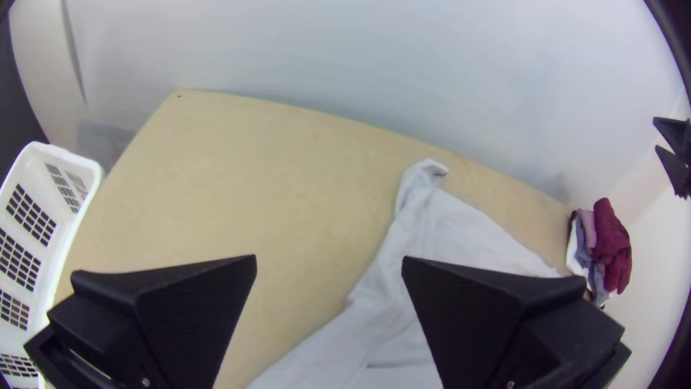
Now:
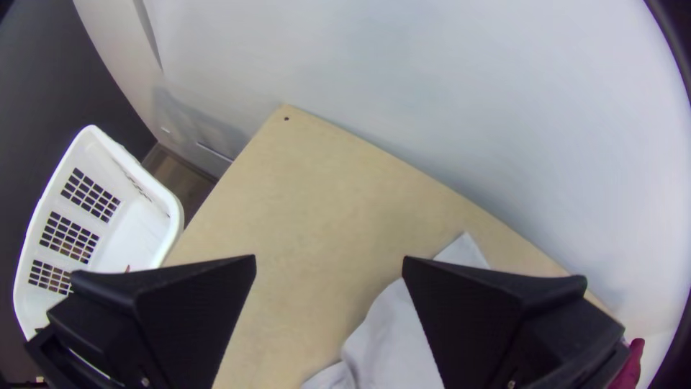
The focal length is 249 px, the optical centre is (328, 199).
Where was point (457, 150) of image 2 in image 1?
[310, 76]
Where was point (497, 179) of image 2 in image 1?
[353, 89]
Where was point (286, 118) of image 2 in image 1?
[179, 96]
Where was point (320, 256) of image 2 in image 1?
[210, 168]
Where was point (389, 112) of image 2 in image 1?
[252, 64]
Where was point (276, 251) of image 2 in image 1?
[174, 173]
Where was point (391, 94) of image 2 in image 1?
[249, 48]
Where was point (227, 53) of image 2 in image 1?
[137, 59]
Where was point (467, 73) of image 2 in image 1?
[293, 12]
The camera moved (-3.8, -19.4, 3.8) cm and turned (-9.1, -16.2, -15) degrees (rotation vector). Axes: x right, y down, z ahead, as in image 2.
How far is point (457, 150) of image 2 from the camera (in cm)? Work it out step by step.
Match in image 1: (310, 76)
Lens distortion: too large to triangulate
Depth by eye ≈ 30.6 cm
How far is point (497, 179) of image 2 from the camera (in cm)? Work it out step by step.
Match in image 1: (353, 89)
Lens distortion: too large to triangulate
Depth by eye ≈ 30.6 cm
